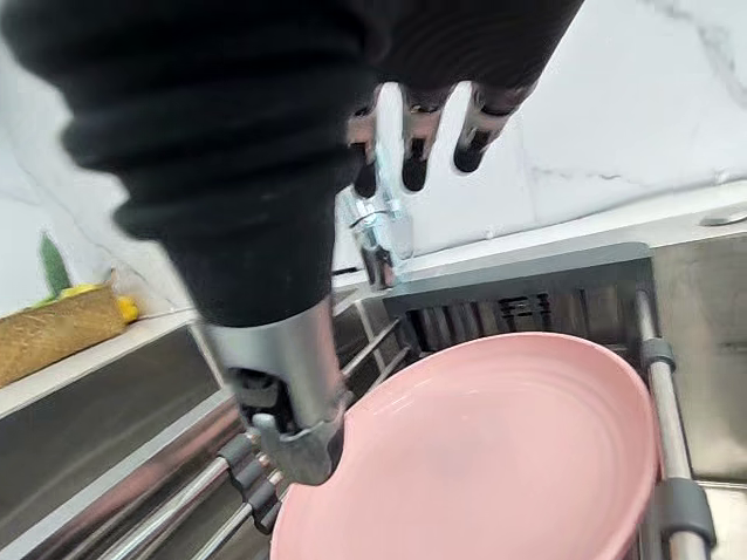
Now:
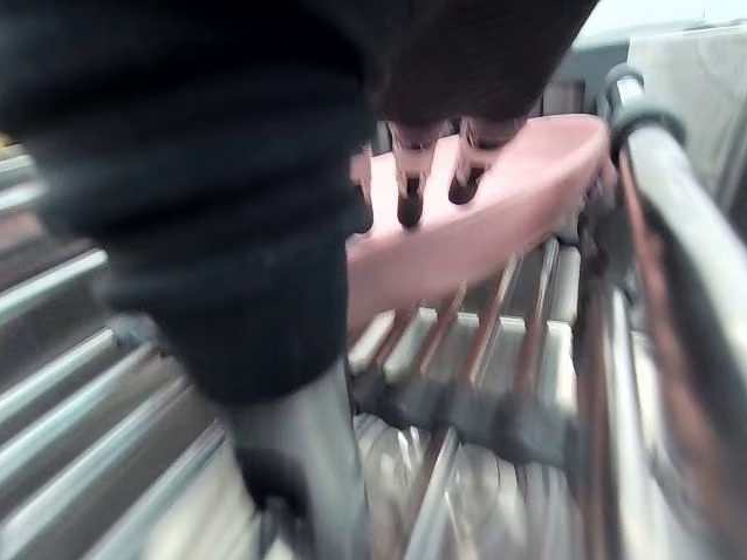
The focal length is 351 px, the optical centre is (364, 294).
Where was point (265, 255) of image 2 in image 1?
on the gripper
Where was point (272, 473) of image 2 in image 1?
on the gripper
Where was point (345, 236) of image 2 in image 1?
on the gripper
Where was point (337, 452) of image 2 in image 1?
moved
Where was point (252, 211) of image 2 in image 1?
on the gripper
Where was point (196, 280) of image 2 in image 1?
on the gripper
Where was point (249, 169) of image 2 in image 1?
on the gripper
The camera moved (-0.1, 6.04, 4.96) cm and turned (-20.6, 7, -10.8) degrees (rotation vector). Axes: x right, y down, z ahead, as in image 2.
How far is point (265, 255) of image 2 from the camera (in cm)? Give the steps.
Match in image 1: it moves with the camera, so can't triangulate
Depth by eye ≈ 4.9 cm
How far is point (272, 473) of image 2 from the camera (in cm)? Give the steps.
Match in image 1: it moves with the camera, so can't triangulate
Depth by eye ≈ 6.7 cm
